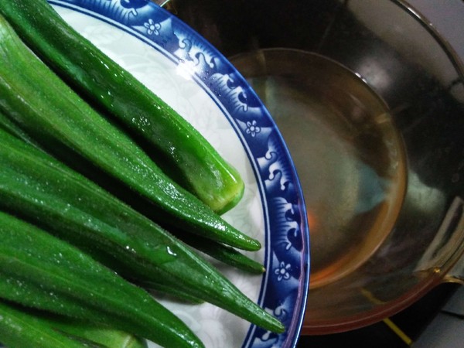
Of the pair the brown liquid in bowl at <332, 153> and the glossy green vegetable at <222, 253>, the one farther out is the brown liquid in bowl.
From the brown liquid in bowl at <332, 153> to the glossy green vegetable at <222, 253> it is 14 cm.
